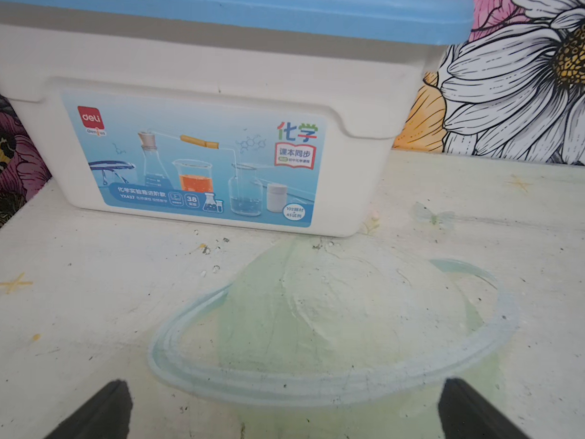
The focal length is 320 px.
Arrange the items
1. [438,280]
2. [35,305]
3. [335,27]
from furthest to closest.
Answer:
[438,280], [35,305], [335,27]

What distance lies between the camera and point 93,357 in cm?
19.5

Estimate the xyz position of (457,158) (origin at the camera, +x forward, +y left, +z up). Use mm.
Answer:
(413, -210, 74)

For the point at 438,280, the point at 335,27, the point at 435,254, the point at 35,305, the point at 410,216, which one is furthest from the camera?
the point at 410,216

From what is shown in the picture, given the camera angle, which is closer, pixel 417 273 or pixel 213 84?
pixel 213 84

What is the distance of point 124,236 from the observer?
0.268 m

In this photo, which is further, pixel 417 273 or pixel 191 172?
pixel 417 273

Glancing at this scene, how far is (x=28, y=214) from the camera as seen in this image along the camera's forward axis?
10.99 inches

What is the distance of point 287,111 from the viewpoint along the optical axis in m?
0.200

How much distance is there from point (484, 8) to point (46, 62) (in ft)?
1.390

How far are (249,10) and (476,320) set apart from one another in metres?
0.243

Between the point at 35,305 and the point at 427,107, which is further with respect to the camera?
the point at 427,107

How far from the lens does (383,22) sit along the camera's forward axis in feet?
0.514

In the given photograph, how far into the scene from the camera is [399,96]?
189 millimetres

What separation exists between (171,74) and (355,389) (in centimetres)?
20.9

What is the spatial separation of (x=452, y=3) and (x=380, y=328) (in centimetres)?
18.5

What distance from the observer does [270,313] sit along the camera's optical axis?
227 mm

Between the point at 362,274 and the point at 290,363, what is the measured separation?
93 millimetres

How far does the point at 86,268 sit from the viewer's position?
24.2 centimetres

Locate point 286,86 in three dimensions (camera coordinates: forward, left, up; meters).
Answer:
(0.189, 0.004, 0.074)

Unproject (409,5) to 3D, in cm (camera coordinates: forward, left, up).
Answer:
(15.5, -5.6, 9.6)

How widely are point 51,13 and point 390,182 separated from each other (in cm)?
31.3

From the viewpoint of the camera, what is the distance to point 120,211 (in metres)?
0.278
